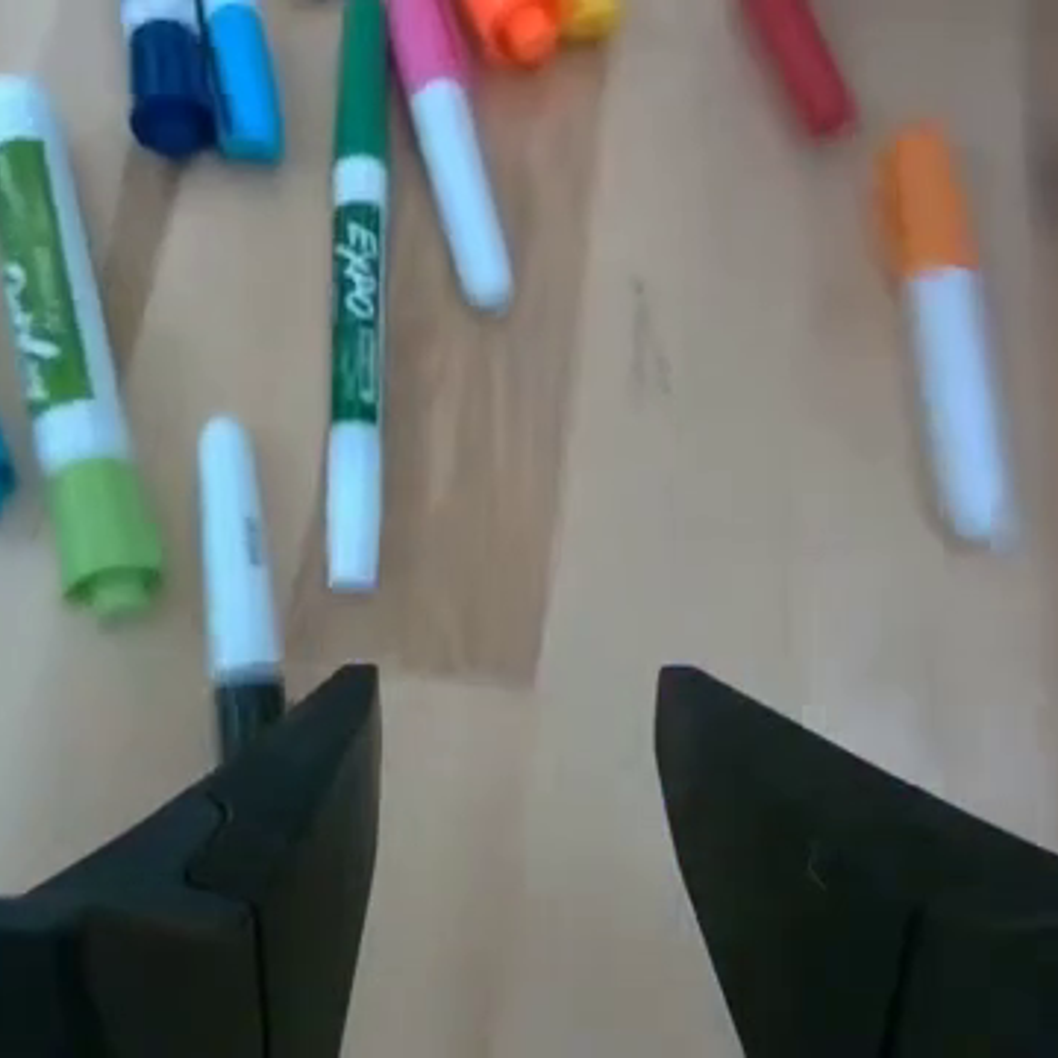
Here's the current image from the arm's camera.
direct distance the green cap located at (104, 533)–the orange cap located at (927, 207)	6 inches.
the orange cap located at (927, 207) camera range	7 inches.
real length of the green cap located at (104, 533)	1 inch.
